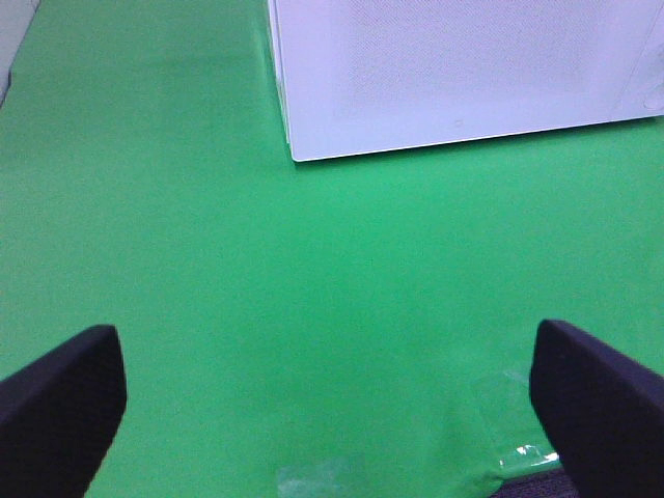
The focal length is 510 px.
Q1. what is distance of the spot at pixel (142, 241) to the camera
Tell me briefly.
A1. 49 centimetres.

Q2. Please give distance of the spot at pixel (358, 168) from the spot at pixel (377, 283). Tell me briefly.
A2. About 15 centimetres.

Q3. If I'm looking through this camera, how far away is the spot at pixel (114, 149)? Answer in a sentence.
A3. I'd estimate 58 centimetres.

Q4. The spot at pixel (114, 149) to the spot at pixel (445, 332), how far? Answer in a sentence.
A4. It's about 42 centimetres.

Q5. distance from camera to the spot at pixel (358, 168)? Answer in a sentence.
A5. The camera is 55 centimetres from the spot at pixel (358, 168).

